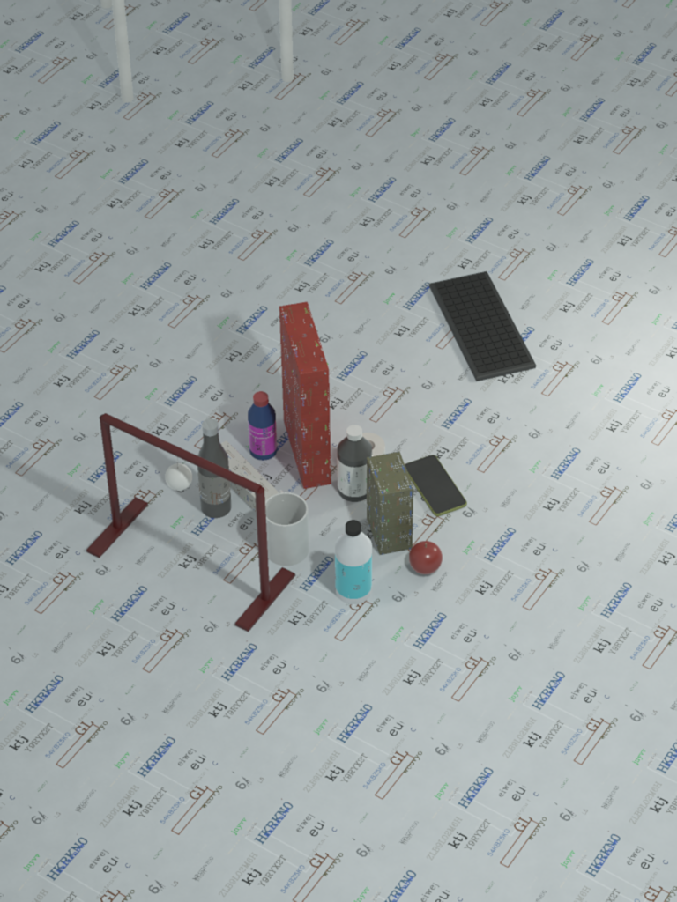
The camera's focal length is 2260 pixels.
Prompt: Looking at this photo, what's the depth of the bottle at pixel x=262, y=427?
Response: 4.40 m

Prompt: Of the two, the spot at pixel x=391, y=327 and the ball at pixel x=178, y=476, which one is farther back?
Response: The spot at pixel x=391, y=327

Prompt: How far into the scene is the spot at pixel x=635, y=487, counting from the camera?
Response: 4.41 m

